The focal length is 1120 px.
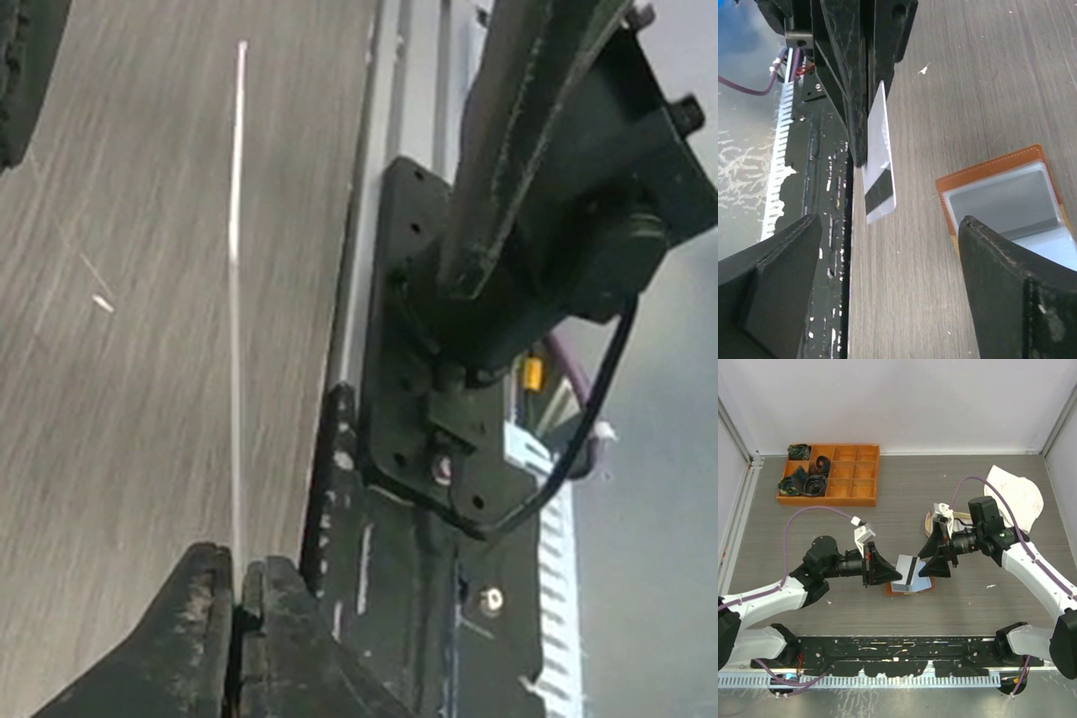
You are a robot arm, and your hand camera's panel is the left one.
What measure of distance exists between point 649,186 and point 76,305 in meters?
0.206

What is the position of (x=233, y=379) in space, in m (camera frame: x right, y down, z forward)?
(-0.048, 0.008, 0.418)

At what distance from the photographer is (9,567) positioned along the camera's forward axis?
31.6cm

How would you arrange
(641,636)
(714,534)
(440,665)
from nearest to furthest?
(440,665)
(641,636)
(714,534)

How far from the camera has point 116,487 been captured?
35.7 centimetres

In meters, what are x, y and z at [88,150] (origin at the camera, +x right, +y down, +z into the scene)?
(-0.107, -0.082, 0.436)

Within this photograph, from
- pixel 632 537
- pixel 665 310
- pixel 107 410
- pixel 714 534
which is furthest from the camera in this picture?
pixel 665 310

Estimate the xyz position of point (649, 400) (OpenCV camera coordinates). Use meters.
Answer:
(0.152, 0.023, 0.606)

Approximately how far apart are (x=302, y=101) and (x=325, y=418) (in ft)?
0.605

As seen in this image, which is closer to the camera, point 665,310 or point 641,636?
point 641,636

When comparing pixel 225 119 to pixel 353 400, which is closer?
pixel 353 400

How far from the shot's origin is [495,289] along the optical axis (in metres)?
0.455

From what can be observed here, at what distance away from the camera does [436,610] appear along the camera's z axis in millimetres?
416

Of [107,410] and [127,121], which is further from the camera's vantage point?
[127,121]

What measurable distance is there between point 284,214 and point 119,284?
0.108 meters

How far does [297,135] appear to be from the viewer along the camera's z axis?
535 mm

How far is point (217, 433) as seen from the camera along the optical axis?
39.8 cm

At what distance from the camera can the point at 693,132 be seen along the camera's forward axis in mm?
395

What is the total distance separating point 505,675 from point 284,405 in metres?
0.132

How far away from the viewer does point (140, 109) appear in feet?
1.546

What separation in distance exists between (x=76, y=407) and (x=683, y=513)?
1.086ft

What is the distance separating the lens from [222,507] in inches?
15.02
